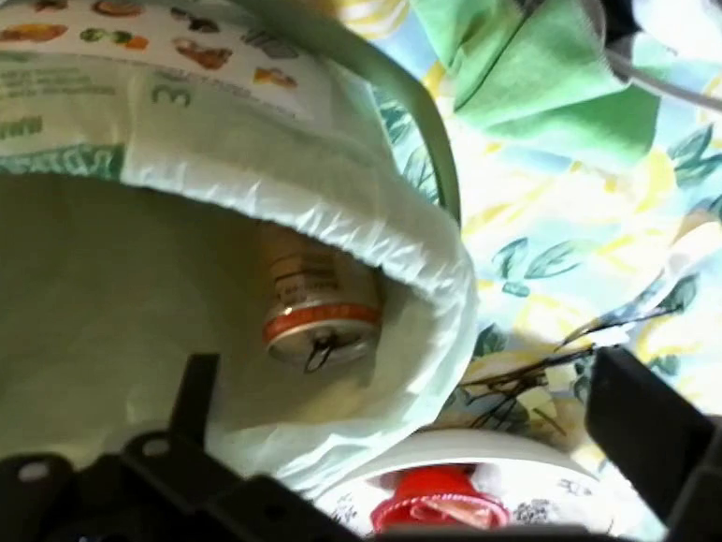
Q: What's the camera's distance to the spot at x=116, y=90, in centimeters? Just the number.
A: 21.7
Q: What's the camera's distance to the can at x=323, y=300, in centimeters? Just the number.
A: 29.6
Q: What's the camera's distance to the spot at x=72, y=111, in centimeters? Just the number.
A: 21.0
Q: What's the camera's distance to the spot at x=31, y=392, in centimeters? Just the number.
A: 32.1
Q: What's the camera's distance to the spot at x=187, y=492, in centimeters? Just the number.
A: 9.9
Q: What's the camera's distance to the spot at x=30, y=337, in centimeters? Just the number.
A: 33.4
